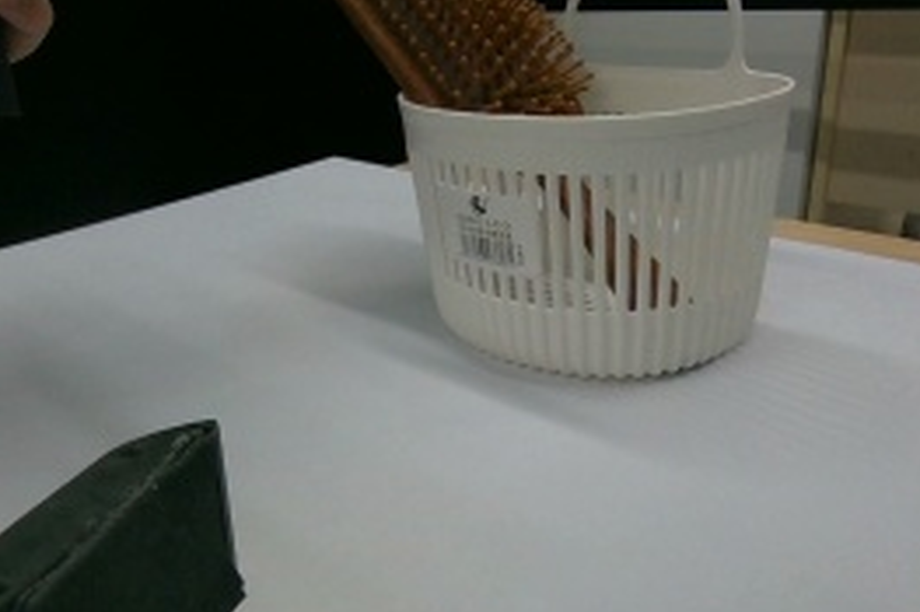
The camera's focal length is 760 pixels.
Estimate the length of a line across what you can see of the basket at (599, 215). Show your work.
True size ≈ 14.4 cm
Edge pixels: (433, 271), (782, 148)
Size in pixels = sqrt((782 - 433)^2 + (271 - 148)^2) = 370 px
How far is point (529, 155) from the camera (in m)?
0.25
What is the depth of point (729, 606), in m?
0.20
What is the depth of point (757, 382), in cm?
29.3
